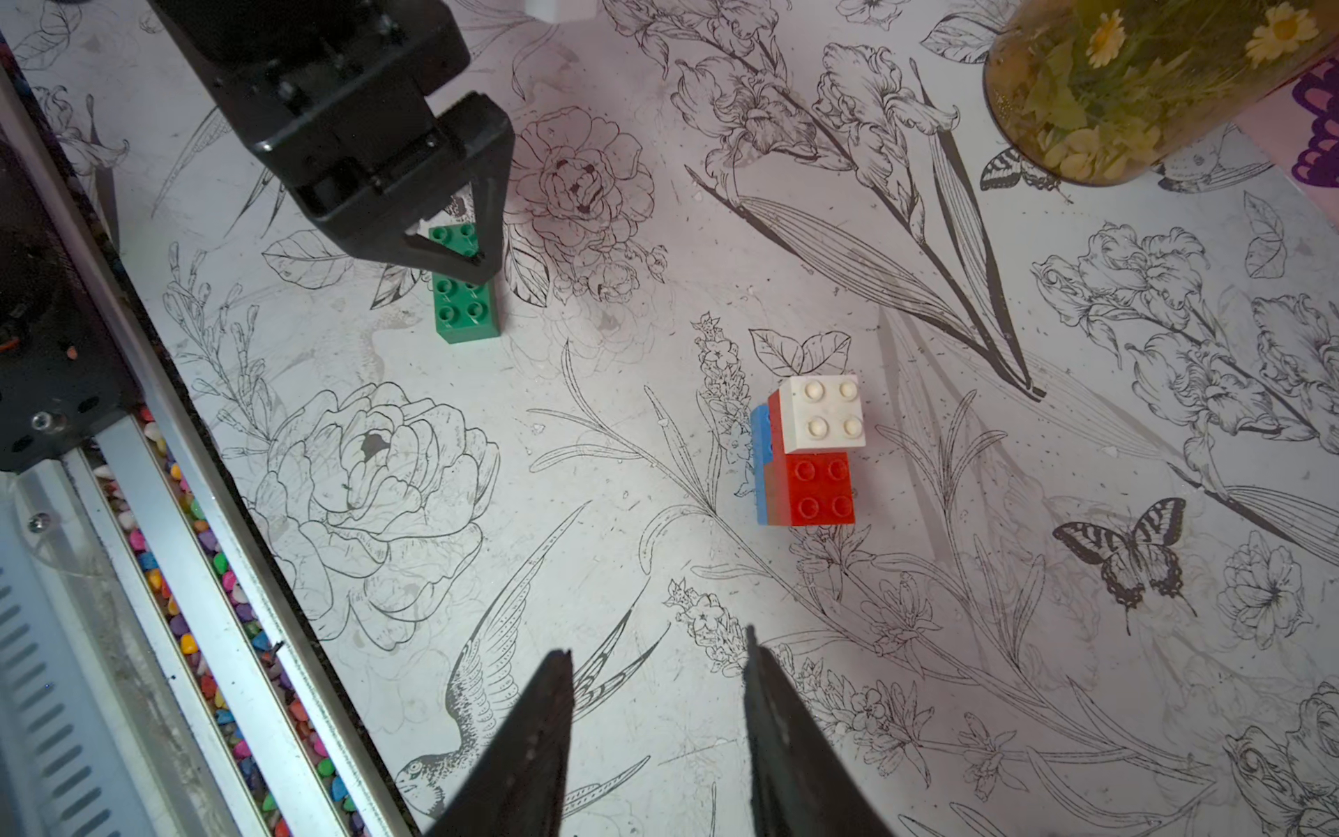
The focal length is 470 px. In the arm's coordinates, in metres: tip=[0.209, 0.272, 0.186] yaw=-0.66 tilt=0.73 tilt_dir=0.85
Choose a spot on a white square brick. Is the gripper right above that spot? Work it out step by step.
White square brick: pixel (820, 399)
Going straight down, the gripper lands at: (644, 592)
Gap right in the picture ≈ 0.078 m
Gap up in the picture ≈ 0.084 m
Picture right, in the arm's axes = (cos(yaw), sin(yaw)) = (cos(-0.66), sin(-0.66)) = (0.790, -0.613)
Picture up, in the arm's axes = (-sin(yaw), cos(yaw)) = (0.613, 0.790)
Move = gap right * picture right + gap up * picture up = 0.078 * (0.790, -0.613) + 0.084 * (0.613, 0.790) = (0.113, 0.019) m
New position = tip + move = (0.209, 0.272) + (0.113, 0.019) = (0.322, 0.291) m
Distance to move = sqrt(0.113^2 + 0.019^2) = 0.115 m
Lined up (within 0.02 m)? 0.115 >= 0.02, so no
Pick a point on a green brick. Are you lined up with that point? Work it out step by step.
Green brick: pixel (462, 303)
Going straight down, the gripper lands at: (644, 592)
Gap right in the picture ≈ -0.109 m
Gap up in the picture ≈ 0.151 m
Picture right, in the arm's axes = (cos(yaw), sin(yaw)) = (cos(-0.66), sin(-0.66)) = (0.790, -0.613)
Picture up, in the arm's axes = (-sin(yaw), cos(yaw)) = (0.613, 0.790)
Move = gap right * picture right + gap up * picture up = -0.109 * (0.790, -0.613) + 0.151 * (0.613, 0.790) = (0.006, 0.186) m
New position = tip + move = (0.209, 0.272) + (0.006, 0.186) = (0.215, 0.458) m
Distance to move = sqrt(0.006^2 + 0.186^2) = 0.186 m
Lined up (within 0.02 m)? 0.186 >= 0.02, so no
